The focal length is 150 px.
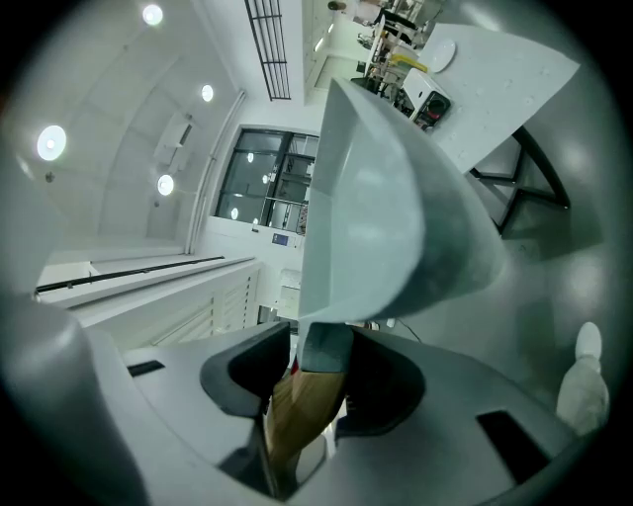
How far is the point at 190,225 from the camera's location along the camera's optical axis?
3788mm

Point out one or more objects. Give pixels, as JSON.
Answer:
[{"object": "pan", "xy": [381, 212]}, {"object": "handle", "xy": [299, 405]}]

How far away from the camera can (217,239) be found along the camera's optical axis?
4147mm

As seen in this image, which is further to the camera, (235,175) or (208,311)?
(235,175)

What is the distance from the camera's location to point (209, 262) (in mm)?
2555

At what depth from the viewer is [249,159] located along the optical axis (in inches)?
165.48

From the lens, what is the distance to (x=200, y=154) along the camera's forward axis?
11.335 ft

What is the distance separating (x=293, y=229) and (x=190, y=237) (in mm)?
3280

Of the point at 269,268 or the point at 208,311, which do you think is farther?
the point at 269,268

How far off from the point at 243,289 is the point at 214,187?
330.6cm

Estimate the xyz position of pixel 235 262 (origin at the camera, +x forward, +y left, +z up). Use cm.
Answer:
(336.7, 192.2, -24.3)

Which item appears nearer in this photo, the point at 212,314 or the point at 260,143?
the point at 212,314

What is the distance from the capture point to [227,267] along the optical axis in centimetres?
296.0

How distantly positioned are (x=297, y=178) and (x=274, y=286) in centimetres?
333.8

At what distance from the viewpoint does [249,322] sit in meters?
4.343

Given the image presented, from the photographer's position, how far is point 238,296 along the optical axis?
3.693 m

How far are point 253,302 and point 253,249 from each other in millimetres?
1662

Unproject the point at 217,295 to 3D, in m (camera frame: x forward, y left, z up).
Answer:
(2.631, 1.974, -0.878)
